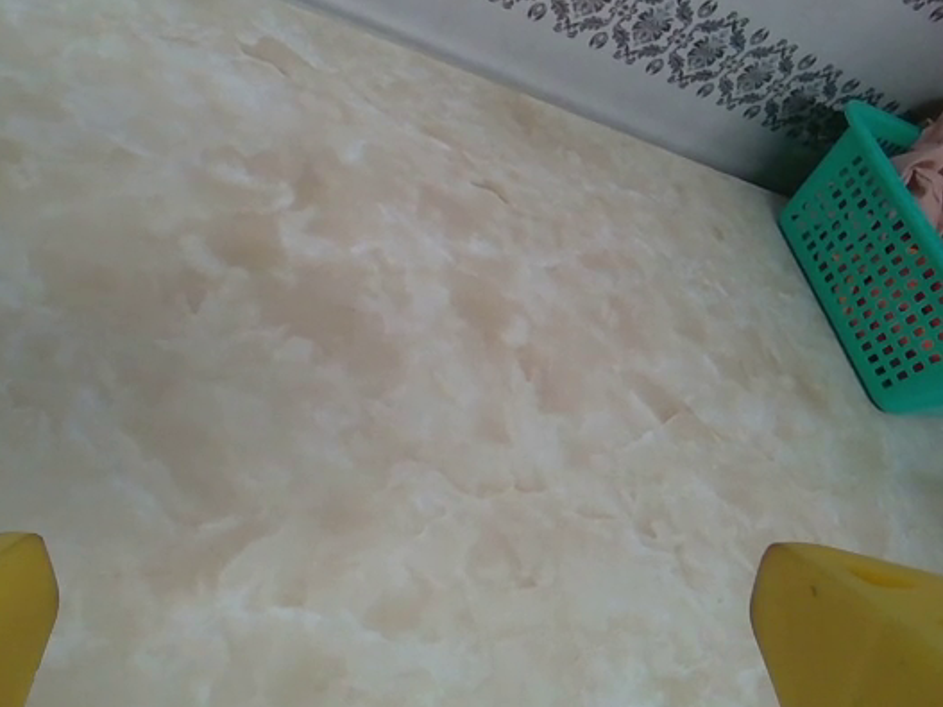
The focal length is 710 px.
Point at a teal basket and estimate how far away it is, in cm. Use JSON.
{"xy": [900, 303], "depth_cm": 50.5}
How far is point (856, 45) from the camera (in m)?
0.567
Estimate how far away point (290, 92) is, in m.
0.405
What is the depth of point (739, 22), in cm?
53.9
